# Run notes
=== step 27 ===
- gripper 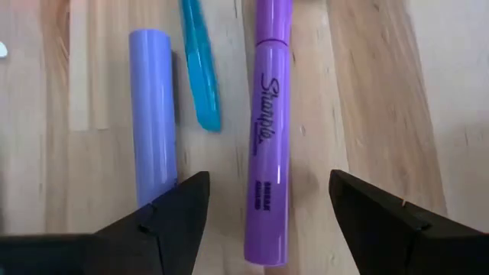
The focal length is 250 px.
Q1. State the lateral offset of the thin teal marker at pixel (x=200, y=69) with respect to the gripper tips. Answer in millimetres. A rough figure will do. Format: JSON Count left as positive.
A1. {"left_mm": 32}

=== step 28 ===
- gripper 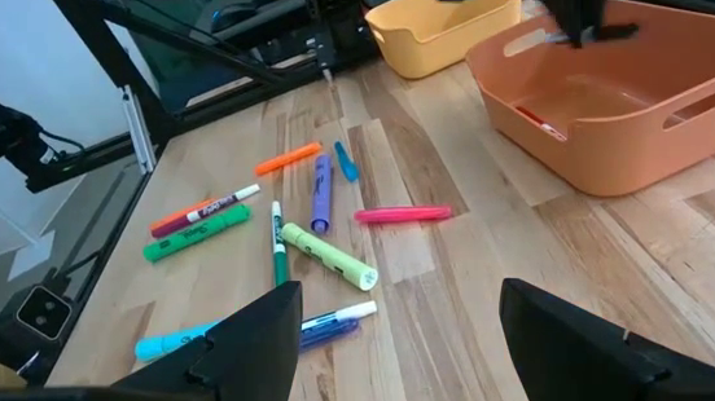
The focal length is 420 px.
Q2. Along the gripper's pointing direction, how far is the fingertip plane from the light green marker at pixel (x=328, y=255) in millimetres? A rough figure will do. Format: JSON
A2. {"answer_mm": 225}

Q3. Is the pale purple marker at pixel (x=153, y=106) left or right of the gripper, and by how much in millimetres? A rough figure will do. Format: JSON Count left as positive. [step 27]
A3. {"left_mm": 49}

